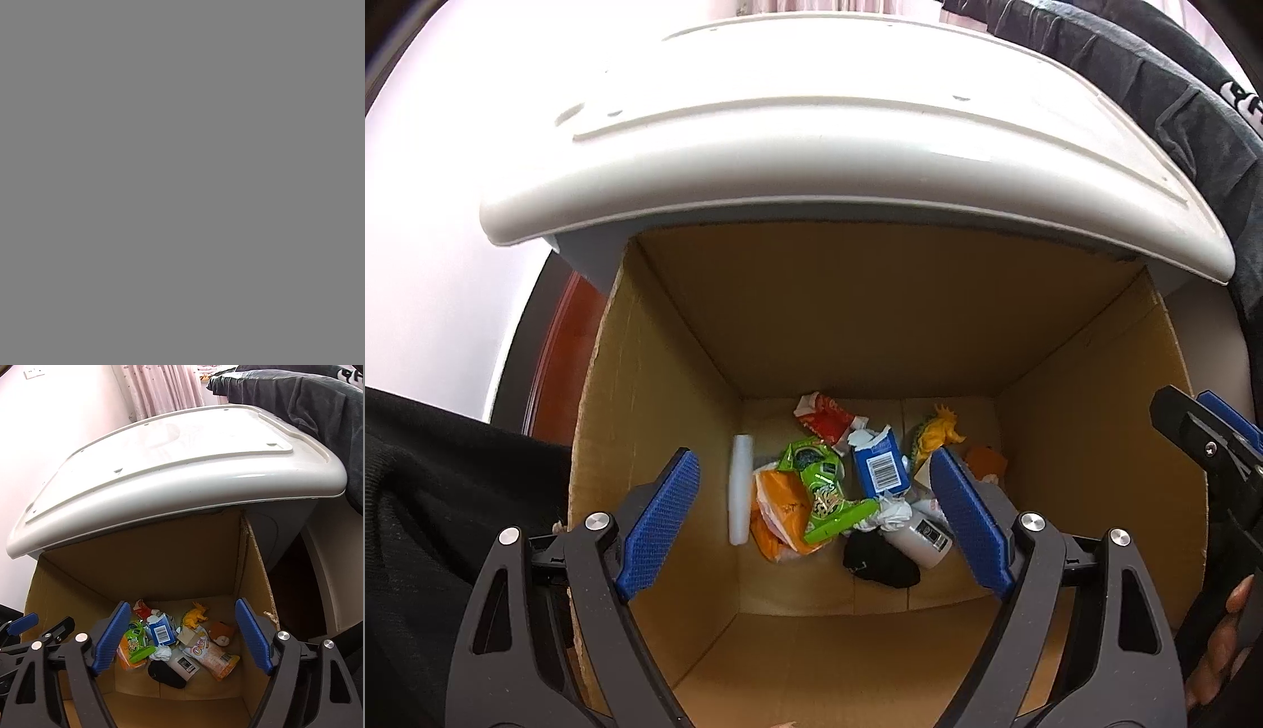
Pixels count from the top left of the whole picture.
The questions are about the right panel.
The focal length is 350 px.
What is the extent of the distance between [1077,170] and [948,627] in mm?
401

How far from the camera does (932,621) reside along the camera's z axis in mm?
288

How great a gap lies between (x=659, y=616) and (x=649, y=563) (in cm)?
15.2

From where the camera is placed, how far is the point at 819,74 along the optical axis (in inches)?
6.48

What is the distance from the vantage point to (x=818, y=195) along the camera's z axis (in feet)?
0.41

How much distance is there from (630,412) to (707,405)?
0.14 meters

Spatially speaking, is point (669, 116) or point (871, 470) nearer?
point (669, 116)

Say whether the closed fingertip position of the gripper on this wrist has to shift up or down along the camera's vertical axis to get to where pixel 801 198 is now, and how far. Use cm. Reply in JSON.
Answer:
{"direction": "up", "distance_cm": 10.2}

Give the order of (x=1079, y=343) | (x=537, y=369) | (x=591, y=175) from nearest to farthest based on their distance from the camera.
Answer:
(x=591, y=175) → (x=1079, y=343) → (x=537, y=369)

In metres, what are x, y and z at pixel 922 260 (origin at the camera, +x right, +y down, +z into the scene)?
(0.061, -0.060, 0.185)

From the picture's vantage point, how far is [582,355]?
0.48 m

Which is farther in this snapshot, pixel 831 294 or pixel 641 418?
pixel 831 294

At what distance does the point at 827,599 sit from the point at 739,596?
0.10 m

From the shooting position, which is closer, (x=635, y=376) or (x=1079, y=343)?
(x=635, y=376)

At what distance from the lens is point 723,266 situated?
193 mm

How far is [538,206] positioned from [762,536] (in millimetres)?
372

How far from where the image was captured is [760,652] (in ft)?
0.75

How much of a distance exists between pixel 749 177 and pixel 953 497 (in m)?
0.14

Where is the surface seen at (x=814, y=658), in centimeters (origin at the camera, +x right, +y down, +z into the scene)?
(0.0, 25.6, 21.9)

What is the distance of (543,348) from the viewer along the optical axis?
1.530ft

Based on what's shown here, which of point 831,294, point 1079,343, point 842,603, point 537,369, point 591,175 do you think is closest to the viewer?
point 591,175

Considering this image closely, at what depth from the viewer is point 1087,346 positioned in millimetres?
242

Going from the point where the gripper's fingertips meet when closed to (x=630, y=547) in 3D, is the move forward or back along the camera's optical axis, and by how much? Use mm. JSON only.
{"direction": "back", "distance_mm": 66}

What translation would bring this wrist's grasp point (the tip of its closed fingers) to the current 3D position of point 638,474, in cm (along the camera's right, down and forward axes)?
(-10.1, 2.8, 4.1)

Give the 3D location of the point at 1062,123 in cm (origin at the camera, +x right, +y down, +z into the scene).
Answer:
(18.4, -18.0, 15.8)

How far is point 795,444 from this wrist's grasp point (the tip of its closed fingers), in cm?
25.2

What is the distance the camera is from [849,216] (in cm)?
15.6
